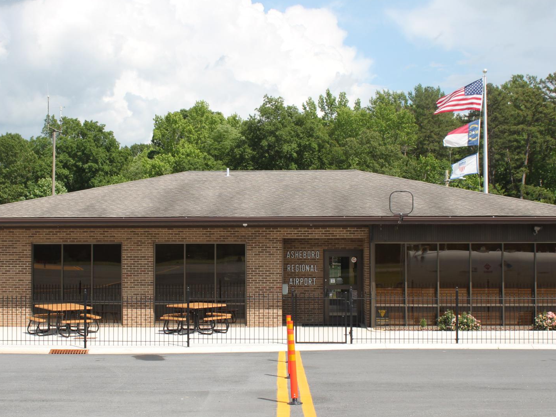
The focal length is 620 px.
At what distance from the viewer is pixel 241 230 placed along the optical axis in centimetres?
1795

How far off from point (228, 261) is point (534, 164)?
54.4 metres

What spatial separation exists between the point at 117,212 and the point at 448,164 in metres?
53.7

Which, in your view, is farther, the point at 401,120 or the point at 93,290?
the point at 401,120

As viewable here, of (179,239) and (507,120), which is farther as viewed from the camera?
(507,120)

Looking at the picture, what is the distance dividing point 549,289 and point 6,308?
15.6 meters

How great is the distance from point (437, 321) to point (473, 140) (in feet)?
29.2

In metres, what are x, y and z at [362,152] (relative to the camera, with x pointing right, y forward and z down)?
(7.57, 56.29, -5.02)

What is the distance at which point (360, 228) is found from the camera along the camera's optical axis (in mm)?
18233

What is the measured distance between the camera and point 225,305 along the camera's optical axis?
54.0ft

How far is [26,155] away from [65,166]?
7360 mm

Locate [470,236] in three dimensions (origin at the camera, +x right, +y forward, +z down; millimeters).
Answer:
(5441, 17762, 795)

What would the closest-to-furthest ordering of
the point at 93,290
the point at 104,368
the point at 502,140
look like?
the point at 104,368 → the point at 93,290 → the point at 502,140

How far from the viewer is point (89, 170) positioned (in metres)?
61.6

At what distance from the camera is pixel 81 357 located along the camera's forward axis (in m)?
12.8

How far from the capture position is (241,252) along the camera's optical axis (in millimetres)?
18003

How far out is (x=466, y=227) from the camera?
17.8 metres

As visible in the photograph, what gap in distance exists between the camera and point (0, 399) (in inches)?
348

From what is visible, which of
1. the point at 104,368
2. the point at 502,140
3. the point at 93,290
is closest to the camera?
the point at 104,368

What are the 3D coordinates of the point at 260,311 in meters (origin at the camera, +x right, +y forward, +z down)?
(-0.50, 17.81, 2.96)

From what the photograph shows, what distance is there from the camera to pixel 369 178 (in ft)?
74.5

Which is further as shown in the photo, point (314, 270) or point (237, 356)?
point (314, 270)

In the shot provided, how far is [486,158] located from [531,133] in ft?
136
